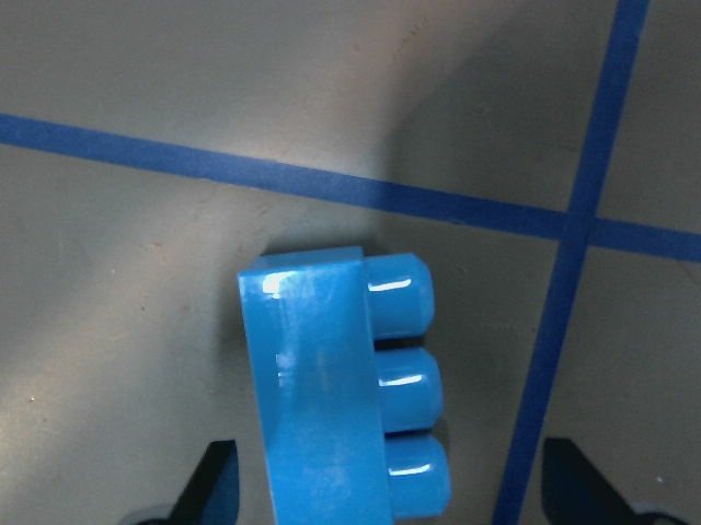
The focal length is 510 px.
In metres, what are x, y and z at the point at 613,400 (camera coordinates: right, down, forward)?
(0.095, 0.050, 0.186)

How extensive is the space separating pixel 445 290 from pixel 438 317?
10 millimetres

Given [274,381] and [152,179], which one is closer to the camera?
[274,381]

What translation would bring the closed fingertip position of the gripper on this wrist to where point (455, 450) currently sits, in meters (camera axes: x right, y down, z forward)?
(0.026, 0.012, 0.030)

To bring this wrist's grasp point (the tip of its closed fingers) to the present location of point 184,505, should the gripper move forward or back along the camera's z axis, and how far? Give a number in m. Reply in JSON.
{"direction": "back", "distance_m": 0.049}

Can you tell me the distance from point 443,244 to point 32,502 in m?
0.184

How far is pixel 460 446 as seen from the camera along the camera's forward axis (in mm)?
190

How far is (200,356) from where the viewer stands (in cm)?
18.4

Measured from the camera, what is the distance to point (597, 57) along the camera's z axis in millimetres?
165

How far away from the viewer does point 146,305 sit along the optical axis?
18.0 centimetres

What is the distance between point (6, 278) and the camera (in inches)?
7.05

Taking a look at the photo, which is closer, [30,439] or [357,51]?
[357,51]

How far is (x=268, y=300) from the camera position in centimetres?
14.7

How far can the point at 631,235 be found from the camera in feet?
0.574

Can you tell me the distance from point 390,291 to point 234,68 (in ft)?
0.292

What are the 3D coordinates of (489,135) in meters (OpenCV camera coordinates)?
(0.045, -0.043, 0.170)

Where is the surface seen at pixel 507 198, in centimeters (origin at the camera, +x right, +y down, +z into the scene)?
(5.3, -2.3, 17.3)

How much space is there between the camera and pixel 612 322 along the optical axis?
181mm

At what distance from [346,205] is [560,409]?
10.8 centimetres

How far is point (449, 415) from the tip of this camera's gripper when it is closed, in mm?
36

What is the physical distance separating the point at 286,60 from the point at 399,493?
0.145m

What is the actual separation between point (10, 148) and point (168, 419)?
0.109 m

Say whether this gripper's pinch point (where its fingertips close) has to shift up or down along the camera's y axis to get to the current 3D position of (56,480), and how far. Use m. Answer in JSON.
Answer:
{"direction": "down", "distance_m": 0.025}

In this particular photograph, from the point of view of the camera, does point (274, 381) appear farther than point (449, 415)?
No

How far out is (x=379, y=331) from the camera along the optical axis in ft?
0.511
